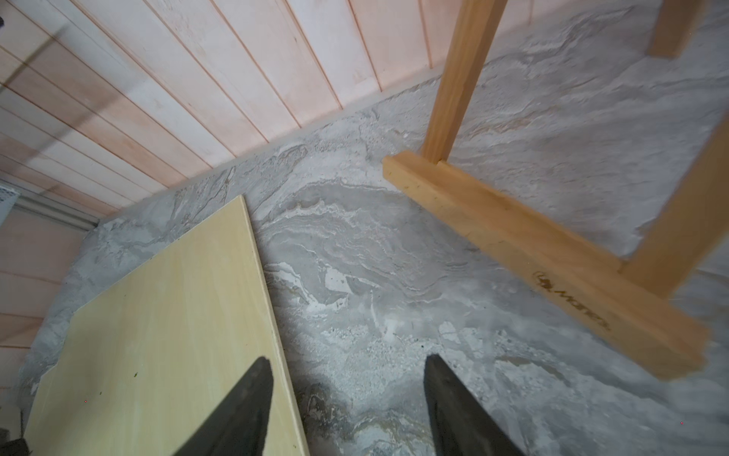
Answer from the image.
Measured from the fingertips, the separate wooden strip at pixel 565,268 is 124 millimetres away.
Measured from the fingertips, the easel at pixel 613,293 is 132 millimetres away.
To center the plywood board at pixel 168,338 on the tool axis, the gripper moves 207 millimetres left and 148 millimetres down.
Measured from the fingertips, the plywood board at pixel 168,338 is 291 millimetres away.
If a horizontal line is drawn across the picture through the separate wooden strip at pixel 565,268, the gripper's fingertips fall below it.
